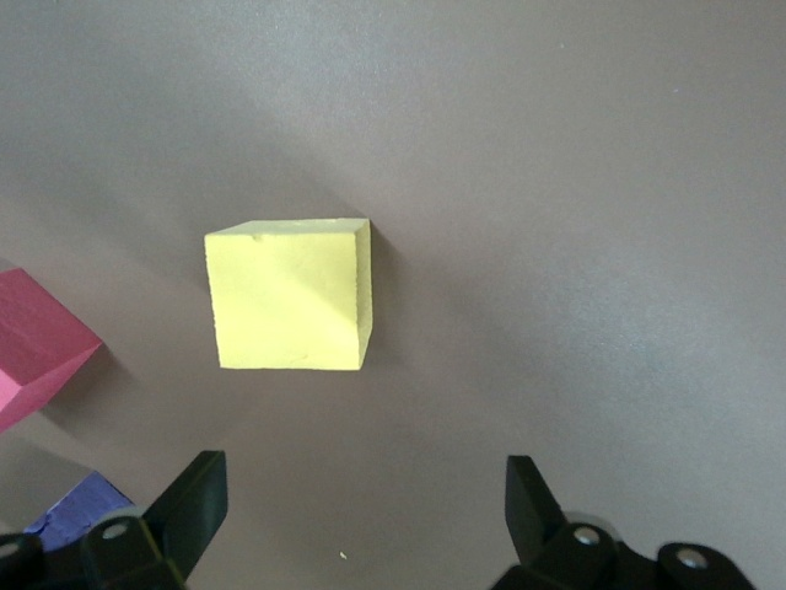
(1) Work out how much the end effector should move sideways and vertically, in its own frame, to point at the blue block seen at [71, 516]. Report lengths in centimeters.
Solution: left 17.4 centimeters, then down 6.9 centimeters
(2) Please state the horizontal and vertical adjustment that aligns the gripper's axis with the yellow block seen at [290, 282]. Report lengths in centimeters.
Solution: left 3.4 centimeters, then up 6.7 centimeters
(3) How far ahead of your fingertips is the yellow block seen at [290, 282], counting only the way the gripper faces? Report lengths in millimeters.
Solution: 39 millimeters
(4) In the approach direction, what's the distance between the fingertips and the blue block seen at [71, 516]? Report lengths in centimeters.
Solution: 9.7 centimeters
